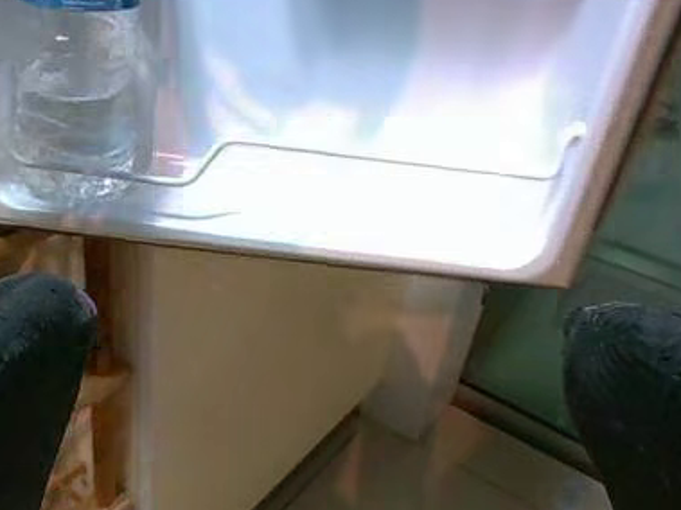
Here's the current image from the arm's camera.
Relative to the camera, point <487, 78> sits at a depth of 42.7 centimetres.
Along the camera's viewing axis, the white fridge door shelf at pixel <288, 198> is 41.2 centimetres out.
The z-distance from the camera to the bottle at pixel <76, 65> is 37.0 centimetres.
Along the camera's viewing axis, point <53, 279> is 8.9 centimetres out.
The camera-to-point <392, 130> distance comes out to 42.9 centimetres.
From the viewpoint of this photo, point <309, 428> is 95.1 centimetres away.
